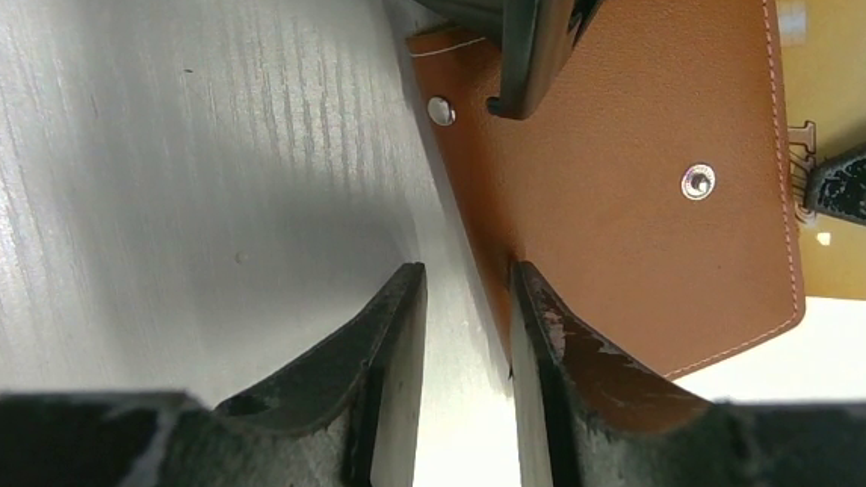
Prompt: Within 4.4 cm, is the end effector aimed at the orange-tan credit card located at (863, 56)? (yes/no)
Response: no

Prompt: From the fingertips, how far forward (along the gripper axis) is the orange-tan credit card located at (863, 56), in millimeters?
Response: about 36 mm

